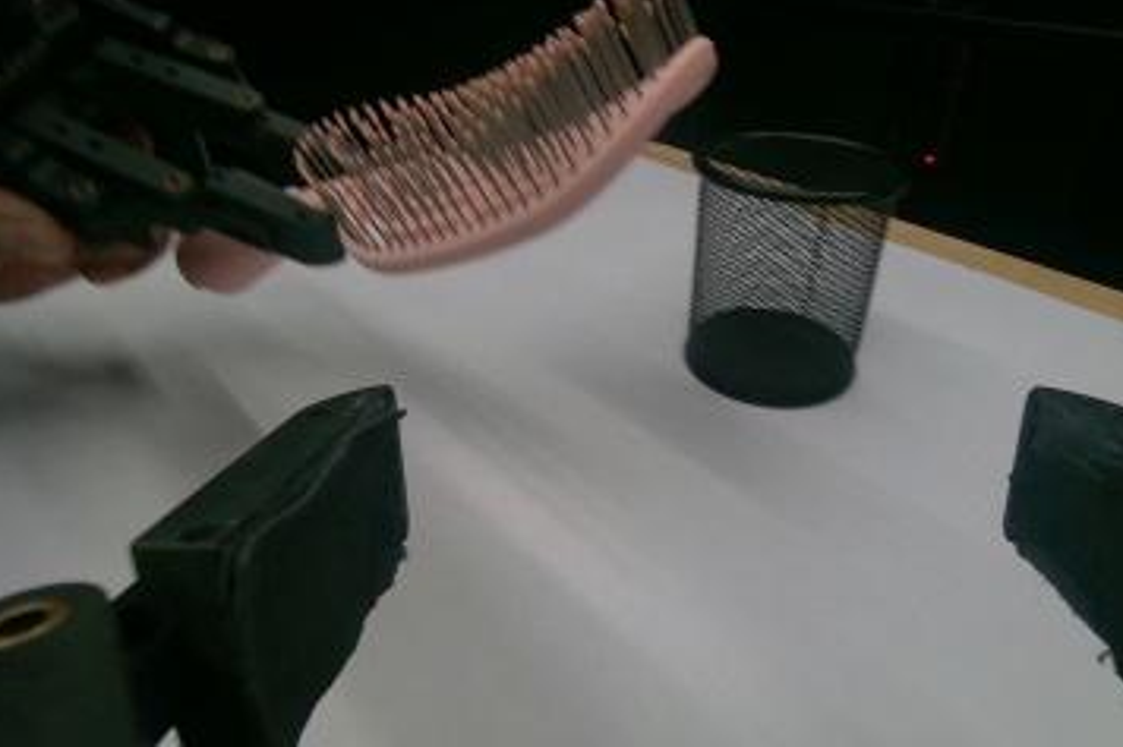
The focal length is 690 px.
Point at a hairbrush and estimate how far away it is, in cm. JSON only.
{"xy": [449, 171], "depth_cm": 18.7}
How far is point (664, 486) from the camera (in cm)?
25.8
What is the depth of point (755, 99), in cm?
148.6
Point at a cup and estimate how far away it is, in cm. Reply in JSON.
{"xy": [761, 345], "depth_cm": 29.2}
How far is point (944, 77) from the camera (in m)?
1.790
